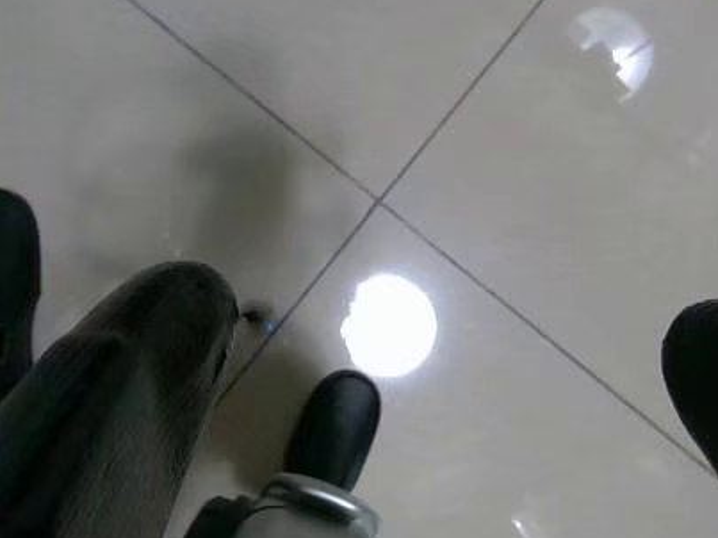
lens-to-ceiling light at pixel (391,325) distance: 26.1 inches
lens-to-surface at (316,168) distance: 26.5 inches
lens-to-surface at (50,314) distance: 25.3 inches
